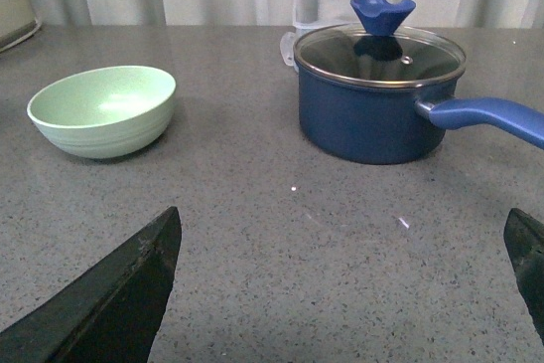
The side of the gripper that the green bowl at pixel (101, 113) is on is the left.
The along-axis distance from the fingertips to the green bowl works out to 311 millimeters.
